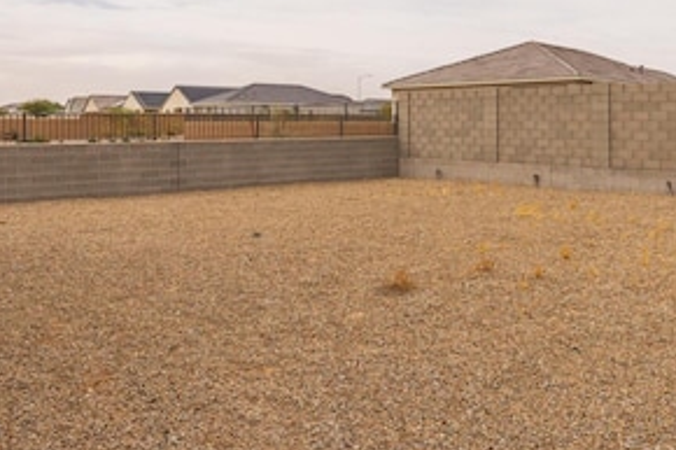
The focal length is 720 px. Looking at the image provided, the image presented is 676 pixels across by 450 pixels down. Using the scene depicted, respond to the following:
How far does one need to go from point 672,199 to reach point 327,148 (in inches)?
415

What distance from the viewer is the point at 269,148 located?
69.7 feet

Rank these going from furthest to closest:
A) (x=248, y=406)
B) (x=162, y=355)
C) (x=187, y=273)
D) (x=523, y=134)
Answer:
(x=523, y=134) > (x=187, y=273) > (x=162, y=355) > (x=248, y=406)

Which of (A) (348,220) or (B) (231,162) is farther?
(B) (231,162)

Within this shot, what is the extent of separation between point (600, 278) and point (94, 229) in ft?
29.0

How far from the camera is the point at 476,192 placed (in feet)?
60.1

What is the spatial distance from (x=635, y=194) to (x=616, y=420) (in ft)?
43.4

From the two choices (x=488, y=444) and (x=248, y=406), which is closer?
(x=488, y=444)

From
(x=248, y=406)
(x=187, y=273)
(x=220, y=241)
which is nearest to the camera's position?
(x=248, y=406)

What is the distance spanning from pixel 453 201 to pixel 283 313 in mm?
9629

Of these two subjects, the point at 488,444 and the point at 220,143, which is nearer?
the point at 488,444

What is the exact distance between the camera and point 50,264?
10197 millimetres

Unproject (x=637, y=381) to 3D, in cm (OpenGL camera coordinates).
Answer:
(221, -116, -521)

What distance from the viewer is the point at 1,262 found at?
10.4m

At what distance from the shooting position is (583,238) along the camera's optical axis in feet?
36.1

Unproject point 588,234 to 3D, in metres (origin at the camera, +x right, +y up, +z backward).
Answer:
(4.10, -0.17, -11.43)

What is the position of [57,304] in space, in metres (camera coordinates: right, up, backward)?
(-2.81, -0.76, -8.15)

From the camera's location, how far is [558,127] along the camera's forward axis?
1857 centimetres

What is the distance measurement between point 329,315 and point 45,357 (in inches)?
95.2

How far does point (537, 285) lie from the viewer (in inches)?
320

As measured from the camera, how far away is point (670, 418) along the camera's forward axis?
457 cm

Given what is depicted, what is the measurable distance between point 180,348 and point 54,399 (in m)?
1.18

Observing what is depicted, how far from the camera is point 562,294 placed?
7685 millimetres
